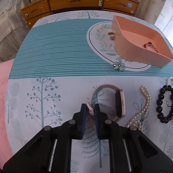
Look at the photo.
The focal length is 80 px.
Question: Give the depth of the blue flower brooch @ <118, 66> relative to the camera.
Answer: approximately 15.2 cm

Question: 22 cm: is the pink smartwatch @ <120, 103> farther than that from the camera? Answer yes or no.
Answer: no

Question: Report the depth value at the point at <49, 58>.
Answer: approximately 16.5 cm

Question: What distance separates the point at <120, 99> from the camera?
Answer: approximately 11.5 cm

